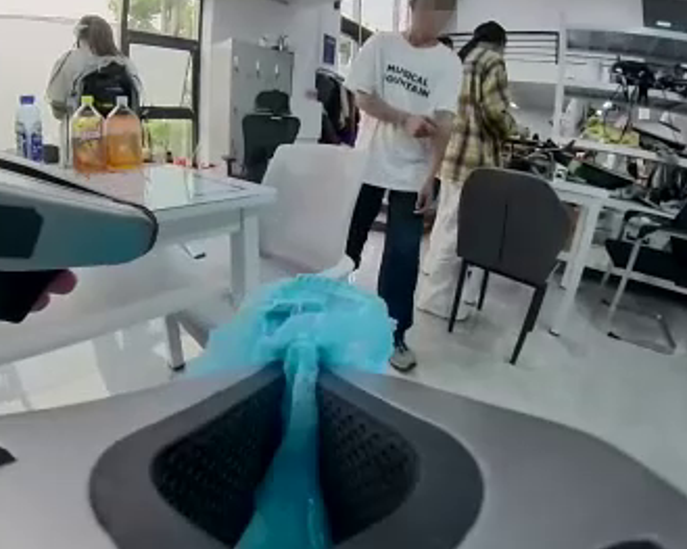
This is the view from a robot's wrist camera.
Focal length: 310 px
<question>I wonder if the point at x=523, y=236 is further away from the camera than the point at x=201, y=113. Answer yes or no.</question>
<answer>no</answer>
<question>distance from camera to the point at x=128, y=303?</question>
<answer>0.51 m</answer>
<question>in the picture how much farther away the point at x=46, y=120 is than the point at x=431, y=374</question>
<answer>0.63 m</answer>
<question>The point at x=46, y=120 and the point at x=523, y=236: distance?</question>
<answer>3.73 m</answer>
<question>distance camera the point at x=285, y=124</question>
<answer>2.32 m</answer>
